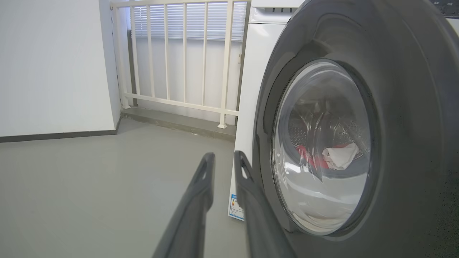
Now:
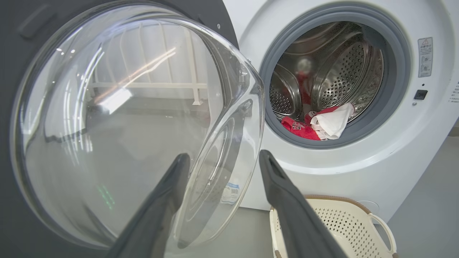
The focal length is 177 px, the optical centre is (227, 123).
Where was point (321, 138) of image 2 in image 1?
[330, 167]
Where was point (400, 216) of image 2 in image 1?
out of view
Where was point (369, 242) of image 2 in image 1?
out of view
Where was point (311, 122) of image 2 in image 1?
[323, 152]
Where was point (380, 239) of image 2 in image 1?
out of view
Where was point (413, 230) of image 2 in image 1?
out of view
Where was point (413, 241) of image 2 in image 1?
out of view
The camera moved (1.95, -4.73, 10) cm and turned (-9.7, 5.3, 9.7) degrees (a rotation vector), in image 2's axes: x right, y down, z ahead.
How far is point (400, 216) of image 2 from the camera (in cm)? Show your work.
In image 1: out of view, so can't triangulate
Depth by eye ≈ 56.6 cm
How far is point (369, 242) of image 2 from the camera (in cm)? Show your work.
In image 1: out of view, so can't triangulate
Depth by eye ≈ 44.2 cm
